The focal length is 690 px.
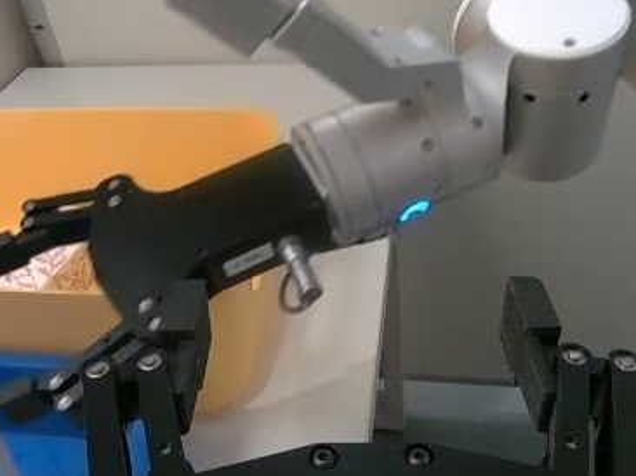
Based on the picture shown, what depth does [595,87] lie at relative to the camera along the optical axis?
27.0 centimetres

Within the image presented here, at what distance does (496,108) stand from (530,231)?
0.74m

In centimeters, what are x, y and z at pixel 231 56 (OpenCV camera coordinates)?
(-10.8, -22.8, 85.3)

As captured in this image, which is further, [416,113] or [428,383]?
[428,383]

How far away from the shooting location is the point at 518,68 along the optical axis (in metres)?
0.27

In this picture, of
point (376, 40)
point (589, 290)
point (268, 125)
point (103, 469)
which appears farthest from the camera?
point (589, 290)

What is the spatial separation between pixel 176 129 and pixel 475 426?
91.7 cm

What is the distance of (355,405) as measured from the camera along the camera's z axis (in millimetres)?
439

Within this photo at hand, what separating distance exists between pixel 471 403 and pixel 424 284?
316 millimetres

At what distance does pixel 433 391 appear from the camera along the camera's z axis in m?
1.27

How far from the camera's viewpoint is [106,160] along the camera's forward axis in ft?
1.66

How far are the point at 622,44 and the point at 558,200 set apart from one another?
705mm

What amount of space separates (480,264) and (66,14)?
66.4 centimetres

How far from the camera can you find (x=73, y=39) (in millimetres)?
848

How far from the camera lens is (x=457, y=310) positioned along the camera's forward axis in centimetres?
109.0

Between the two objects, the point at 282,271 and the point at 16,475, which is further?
the point at 282,271

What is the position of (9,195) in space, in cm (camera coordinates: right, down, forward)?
(-23.7, -3.3, 52.9)

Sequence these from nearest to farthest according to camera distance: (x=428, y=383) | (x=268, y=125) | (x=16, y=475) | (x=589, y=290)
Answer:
(x=16, y=475) < (x=268, y=125) < (x=589, y=290) < (x=428, y=383)

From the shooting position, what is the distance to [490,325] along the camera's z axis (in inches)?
43.53

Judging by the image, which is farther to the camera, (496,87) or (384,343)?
(384,343)

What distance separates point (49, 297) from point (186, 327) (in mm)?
222

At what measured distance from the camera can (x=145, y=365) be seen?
157 millimetres

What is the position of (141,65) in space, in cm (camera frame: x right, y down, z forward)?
(-22.5, -22.1, 86.8)
